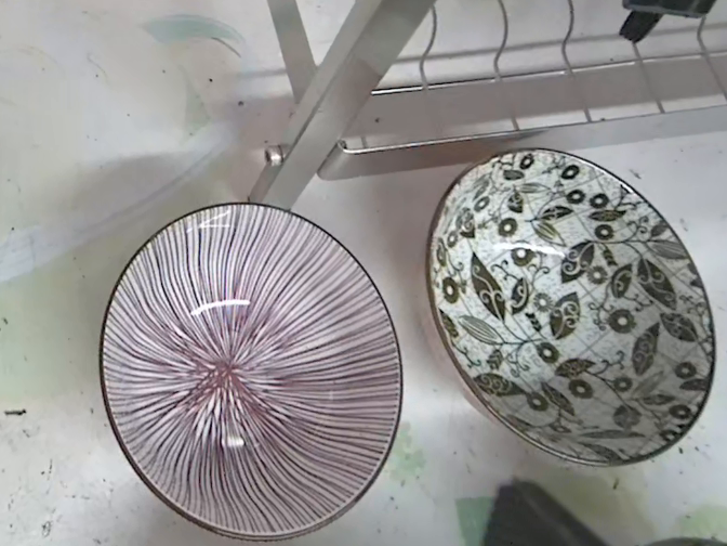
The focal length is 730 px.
depth of point (x=312, y=290): 32.1cm
viewer distance to point (x=217, y=50): 37.4cm
excess range of point (x=486, y=283) relative to point (x=239, y=335): 5.3cm
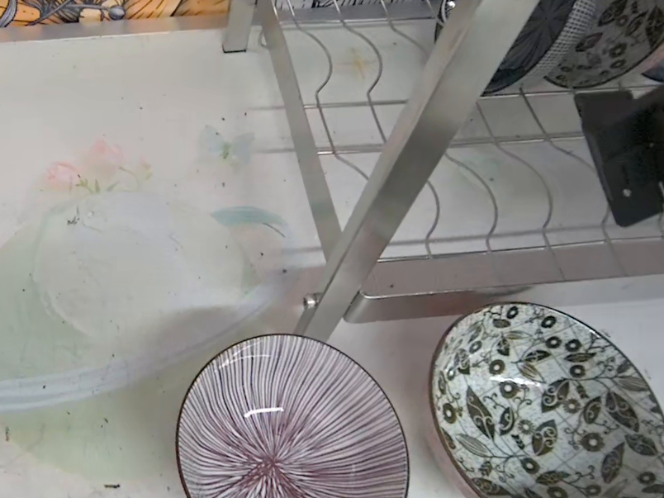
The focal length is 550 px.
depth of point (x=42, y=233): 35.5cm
viewer distance to point (x=497, y=395): 37.7cm
excess range of point (x=130, y=115) relative to point (x=387, y=412): 12.8cm
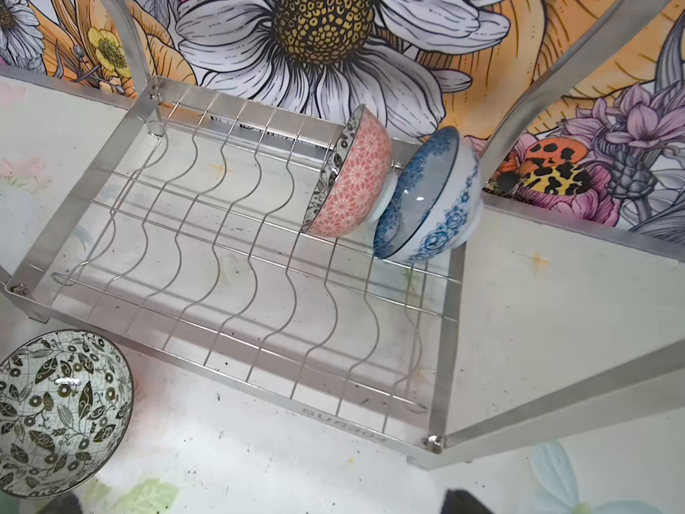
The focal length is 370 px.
depth of point (x=658, y=79): 41.1cm
viewer distance to point (x=203, y=360): 32.3cm
excess range of point (x=173, y=4) relative to point (x=264, y=378): 8.4cm
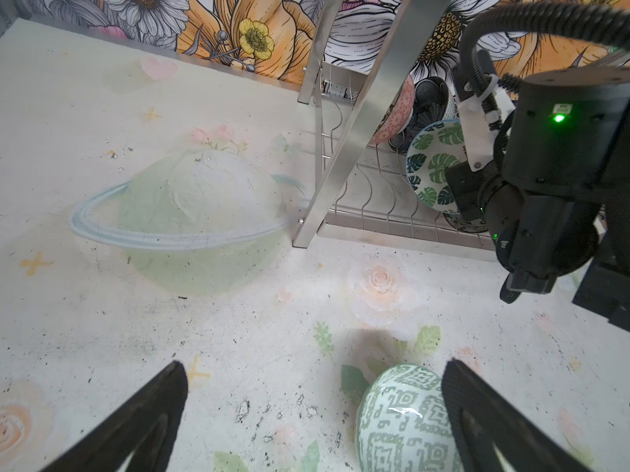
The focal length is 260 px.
depth of point (x=463, y=167): 26.9cm
viewer distance to point (x=60, y=22): 41.5cm
excess range of point (x=236, y=180) relative to point (x=32, y=423): 14.5cm
